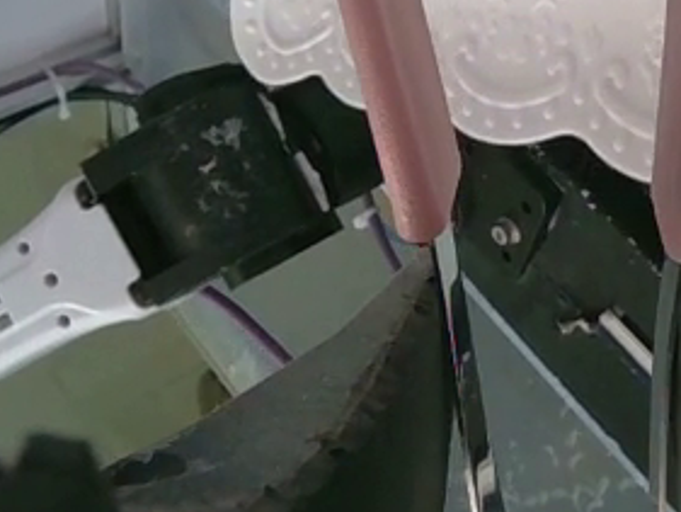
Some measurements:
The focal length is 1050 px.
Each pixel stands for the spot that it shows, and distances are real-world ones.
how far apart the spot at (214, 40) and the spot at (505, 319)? 275mm
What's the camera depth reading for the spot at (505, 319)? 540mm
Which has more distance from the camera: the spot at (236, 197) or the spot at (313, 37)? the spot at (236, 197)
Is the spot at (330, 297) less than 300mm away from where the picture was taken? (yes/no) no
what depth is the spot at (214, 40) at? 682mm
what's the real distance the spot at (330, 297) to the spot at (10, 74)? 303mm
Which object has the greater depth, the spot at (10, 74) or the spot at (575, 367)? the spot at (10, 74)
